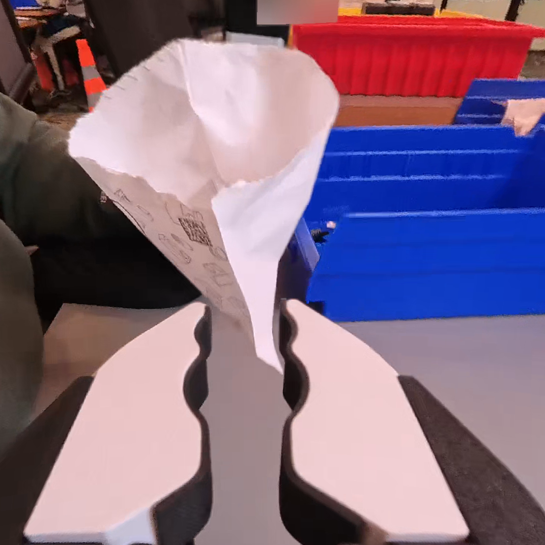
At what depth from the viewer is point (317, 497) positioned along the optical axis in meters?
0.064

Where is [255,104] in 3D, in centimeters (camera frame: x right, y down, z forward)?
(-0.7, -5.8, 15.6)

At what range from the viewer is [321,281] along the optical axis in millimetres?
316

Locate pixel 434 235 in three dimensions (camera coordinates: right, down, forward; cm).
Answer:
(11.1, -2.3, 30.1)

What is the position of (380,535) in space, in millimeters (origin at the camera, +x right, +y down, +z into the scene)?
(16, 40, 59)

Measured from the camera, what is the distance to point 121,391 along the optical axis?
0.086 meters

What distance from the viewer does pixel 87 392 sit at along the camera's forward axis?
0.277ft

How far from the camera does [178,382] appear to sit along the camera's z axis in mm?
88

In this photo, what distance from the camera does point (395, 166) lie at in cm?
48.9

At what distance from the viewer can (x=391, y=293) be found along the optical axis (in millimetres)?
333

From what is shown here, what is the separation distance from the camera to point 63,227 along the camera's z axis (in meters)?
0.394

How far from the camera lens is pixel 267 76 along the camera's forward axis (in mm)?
157
